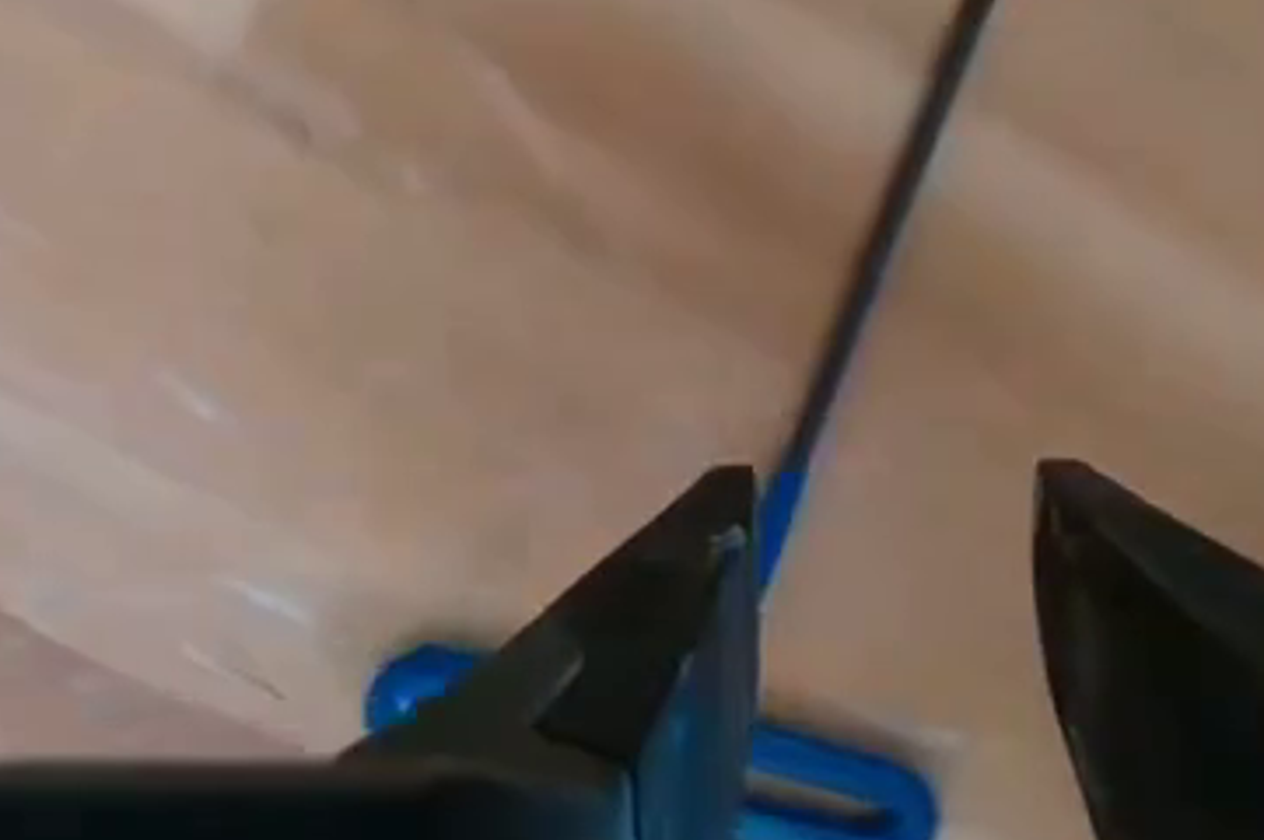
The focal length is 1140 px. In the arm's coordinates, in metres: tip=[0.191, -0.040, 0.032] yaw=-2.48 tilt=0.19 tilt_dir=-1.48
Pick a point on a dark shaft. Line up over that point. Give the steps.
Dark shaft: at (912, 180)
Going straight down, the gripper lands at: (846, 381)
Gap right in the picture ≈ 0.008 m
Gap up in the picture ≈ 0.027 m
Picture right, in the arm's axes = (cos(yaw), sin(yaw)) = (cos(-2.48), sin(-2.48)) = (-0.789, -0.614)
Picture up, in the arm's axes = (-sin(yaw), cos(yaw)) = (0.614, -0.789)
Move = gap right * picture right + gap up * picture up = 0.008 * (-0.789, -0.614) + 0.027 * (0.614, -0.789) = (0.010, -0.026) m
Target = tip + move = (0.191, -0.040) + (0.010, -0.026) = (0.201, -0.066) m
Length of the move = sqrt(0.010^2 + (-0.026)^2) = 0.028 m
Lined up before moving (within 0.02 m)? 0.028 >= 0.02, so no
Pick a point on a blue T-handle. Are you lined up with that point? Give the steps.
Blue T-handle: at (838, 834)
Going straight down, the gripper lands at: (846, 381)
Gap right in the picture ≈ -0.002 m
Gap up in the picture ≈ -0.066 m
Picture right, in the arm's axes = (cos(yaw), sin(yaw)) = (cos(-2.48), sin(-2.48)) = (-0.789, -0.614)
Picture up, in the arm's axes = (-sin(yaw), cos(yaw)) = (0.614, -0.789)
Move = gap right * picture right + gap up * picture up = -0.002 * (-0.789, -0.614) + (-0.066) * (0.614, -0.789) = (-0.039, 0.053) m
Target = tip + move = (0.191, -0.040) + (-0.039, 0.053) = (0.152, 0.013) m
Length of the move = sqrt((-0.039)^2 + 0.053^2) = 0.066 m
Lined up (within 0.02 m)? 0.066 >= 0.02, so no
